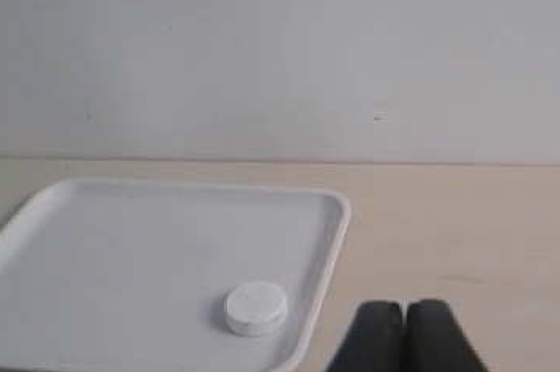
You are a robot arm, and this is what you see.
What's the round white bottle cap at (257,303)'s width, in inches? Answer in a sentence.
The round white bottle cap at (257,303) has a width of 1.5 in.
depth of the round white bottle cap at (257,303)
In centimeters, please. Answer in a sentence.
Relative to the camera, the round white bottle cap at (257,303) sits at a depth of 50.7 cm.
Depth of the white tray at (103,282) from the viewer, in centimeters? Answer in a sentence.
The range from the camera to the white tray at (103,282) is 55.0 cm.
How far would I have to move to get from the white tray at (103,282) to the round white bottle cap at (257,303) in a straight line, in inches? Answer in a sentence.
Measured in 3D, the distance from the white tray at (103,282) to the round white bottle cap at (257,303) is 4.9 in.
